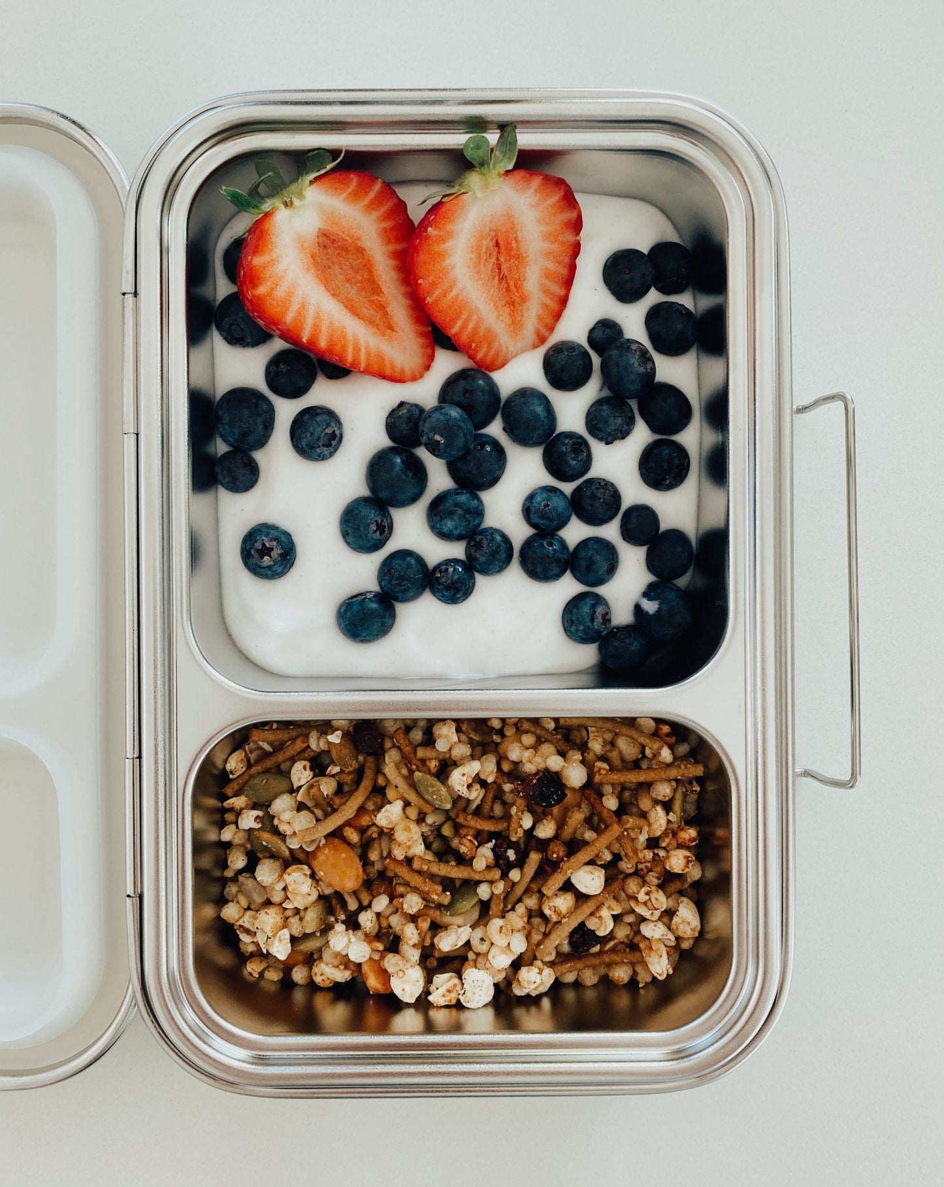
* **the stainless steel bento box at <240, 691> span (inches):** 8.1
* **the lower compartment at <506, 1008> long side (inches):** 4.6
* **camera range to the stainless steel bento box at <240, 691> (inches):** 8.9
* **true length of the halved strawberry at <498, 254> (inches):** 2.0
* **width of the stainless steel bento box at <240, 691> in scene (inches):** 5.3
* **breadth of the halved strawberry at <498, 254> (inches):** 1.4
